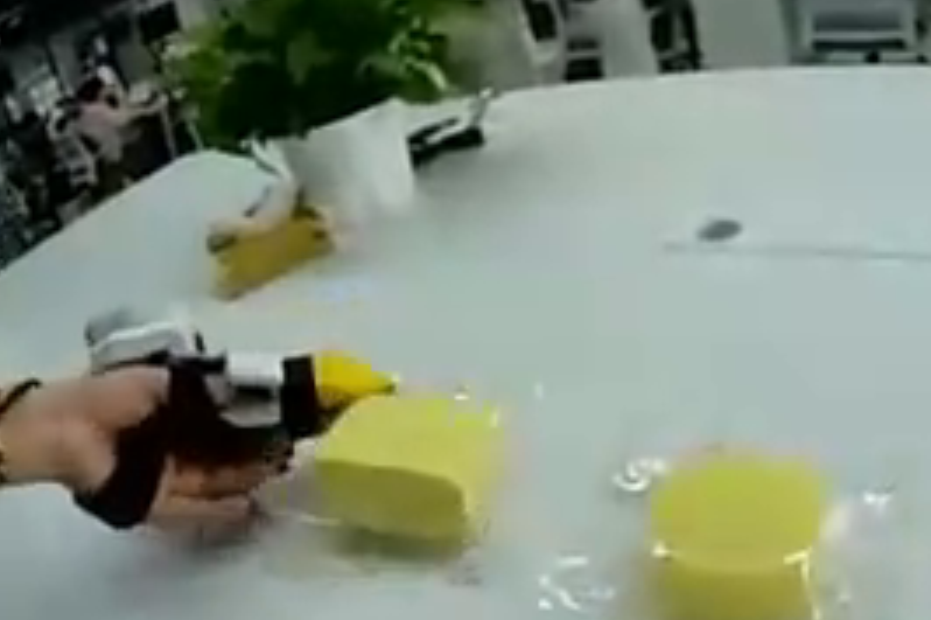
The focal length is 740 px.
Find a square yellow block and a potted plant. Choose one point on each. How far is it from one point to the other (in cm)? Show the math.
Square yellow block: pixel (411, 460), depth ≈ 35.6 cm
Potted plant: pixel (309, 40), depth ≈ 65.7 cm
Difference across the image ≈ 40.0 cm
Depth difference = 65.7 - 35.6 = 30.1 cm
Straight-line distance = √(difference across the image² + depth difference²) = √(40.0² + 30.1²) = 50.1 cm
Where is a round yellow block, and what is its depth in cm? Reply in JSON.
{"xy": [736, 520], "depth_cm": 28.4}
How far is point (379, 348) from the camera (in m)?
0.569
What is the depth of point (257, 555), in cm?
39.3
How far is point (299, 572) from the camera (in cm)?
37.5
